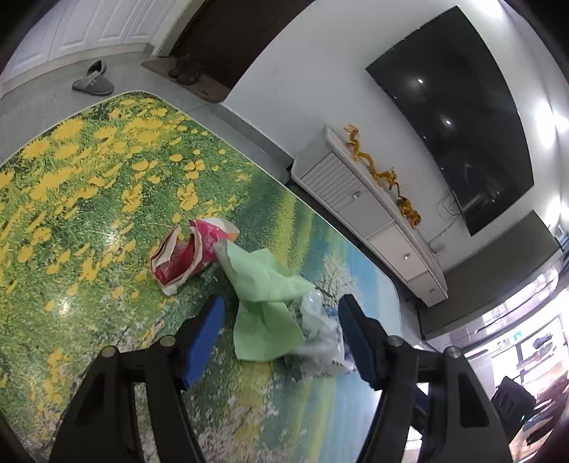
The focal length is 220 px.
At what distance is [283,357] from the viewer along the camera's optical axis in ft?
0.546

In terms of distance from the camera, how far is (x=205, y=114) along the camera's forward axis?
114.8cm

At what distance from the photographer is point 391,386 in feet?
0.164

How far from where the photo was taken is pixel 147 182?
165mm

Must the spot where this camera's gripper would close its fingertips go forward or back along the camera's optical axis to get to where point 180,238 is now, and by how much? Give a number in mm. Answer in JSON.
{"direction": "forward", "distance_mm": 33}

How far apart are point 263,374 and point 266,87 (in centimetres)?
136.0

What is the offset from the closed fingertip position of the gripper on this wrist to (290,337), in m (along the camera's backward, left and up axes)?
(-0.005, -0.006, -0.030)

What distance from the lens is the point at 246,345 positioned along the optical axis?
0.475 feet

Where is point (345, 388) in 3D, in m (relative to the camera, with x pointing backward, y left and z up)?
(-0.188, -0.068, -0.159)

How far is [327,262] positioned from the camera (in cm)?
28.1

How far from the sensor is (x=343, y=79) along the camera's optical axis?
0.946 m

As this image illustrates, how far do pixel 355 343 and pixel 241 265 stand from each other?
3.35 inches

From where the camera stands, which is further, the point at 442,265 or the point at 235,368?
the point at 442,265

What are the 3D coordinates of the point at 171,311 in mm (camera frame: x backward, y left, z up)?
(-131, 75, -49)

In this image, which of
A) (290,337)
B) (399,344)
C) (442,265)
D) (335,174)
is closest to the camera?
(399,344)

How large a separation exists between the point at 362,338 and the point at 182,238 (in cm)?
14.9

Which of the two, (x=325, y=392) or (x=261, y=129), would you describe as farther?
(x=261, y=129)

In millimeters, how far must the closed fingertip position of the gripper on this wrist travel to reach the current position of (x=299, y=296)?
38

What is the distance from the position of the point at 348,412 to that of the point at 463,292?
2.128 m

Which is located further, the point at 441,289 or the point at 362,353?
the point at 441,289

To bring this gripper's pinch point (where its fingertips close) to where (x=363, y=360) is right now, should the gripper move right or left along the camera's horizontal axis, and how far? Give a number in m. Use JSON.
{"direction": "right", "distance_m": 0.033}

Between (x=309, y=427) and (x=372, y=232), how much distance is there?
1.278 metres

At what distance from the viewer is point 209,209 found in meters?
0.198

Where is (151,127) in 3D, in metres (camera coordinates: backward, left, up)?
(-0.195, 0.151, 0.130)

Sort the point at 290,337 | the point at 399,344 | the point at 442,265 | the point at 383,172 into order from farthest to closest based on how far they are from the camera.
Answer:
the point at 442,265, the point at 383,172, the point at 290,337, the point at 399,344

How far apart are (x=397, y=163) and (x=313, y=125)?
587 mm

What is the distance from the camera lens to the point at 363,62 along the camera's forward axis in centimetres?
84.1
